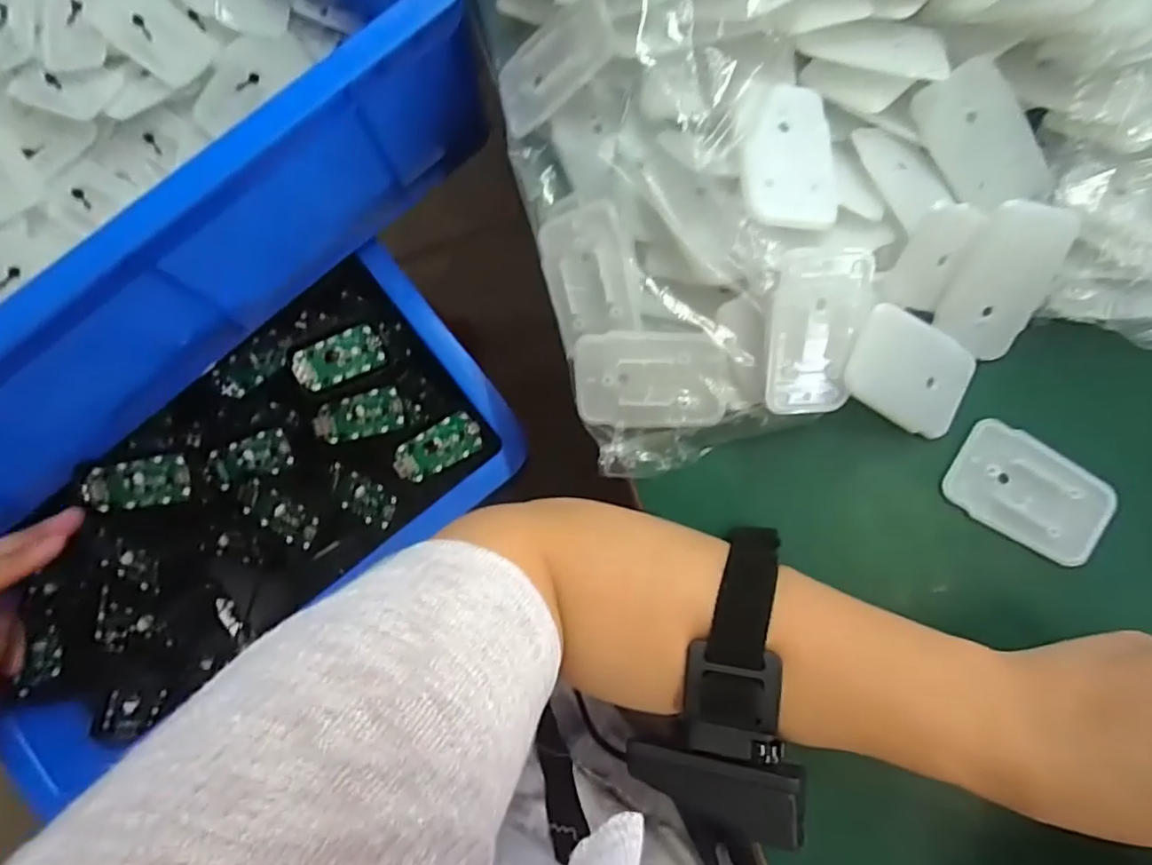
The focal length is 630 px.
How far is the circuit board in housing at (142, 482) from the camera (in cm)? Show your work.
Endpoints: (79, 491), (190, 476)
Actual size ≈ 7.6 cm
Apparent size = √((190 - 79)² + (491 - 476)²) = 112 px
Depth = focal length × actual size / apparent size = 630 × 7.6 / 112 = 42.8 cm
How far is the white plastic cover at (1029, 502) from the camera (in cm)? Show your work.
Endpoints: (958, 451), (1101, 536)
Actual size ≈ 7.6 cm
Apparent size = √((1101 - 958)² + (536 - 451)²) = 166 px
Depth = focal length × actual size / apparent size = 630 × 7.6 / 166 = 28.8 cm
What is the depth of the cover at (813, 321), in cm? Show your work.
Endpoints: (824, 248), (814, 413)
Actual size ≈ 7.0 cm
Apparent size = √((824 - 814)² + (413 - 248)²) = 165 px
Depth = focal length × actual size / apparent size = 630 × 7.0 / 165 = 26.7 cm
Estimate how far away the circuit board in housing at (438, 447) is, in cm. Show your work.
Endpoints: (395, 471), (480, 425)
Actual size ≈ 7.2 cm
Apparent size = √((480 - 395)² + (471 - 425)²) = 97 px
Depth = focal length × actual size / apparent size = 630 × 7.2 / 97 = 46.8 cm
